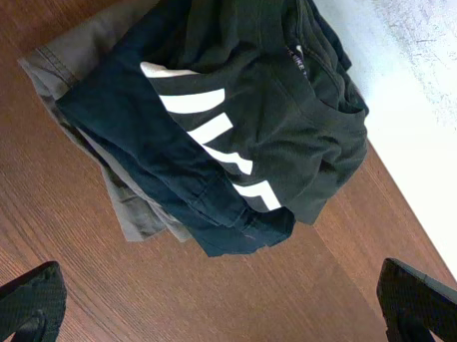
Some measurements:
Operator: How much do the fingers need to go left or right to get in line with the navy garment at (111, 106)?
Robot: Left 9.8 cm
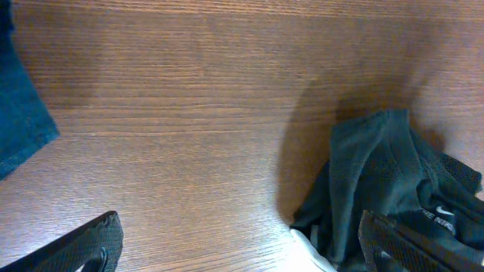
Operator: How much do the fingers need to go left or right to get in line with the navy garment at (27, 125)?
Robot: Left 13.9 cm
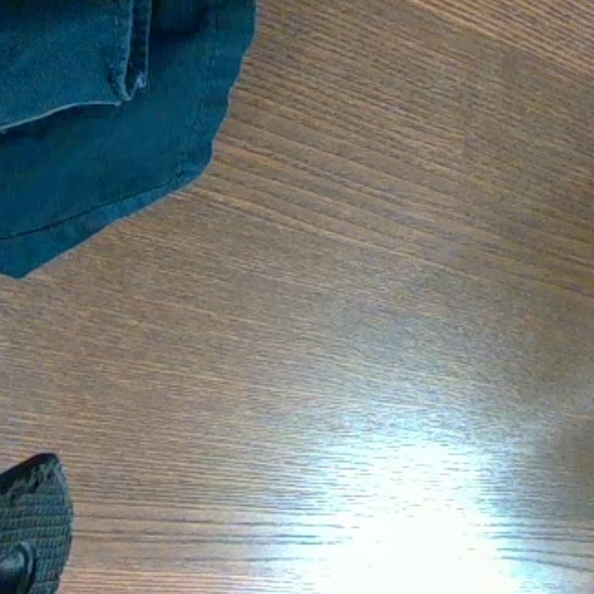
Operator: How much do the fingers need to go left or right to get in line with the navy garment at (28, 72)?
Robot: Left 6.8 cm
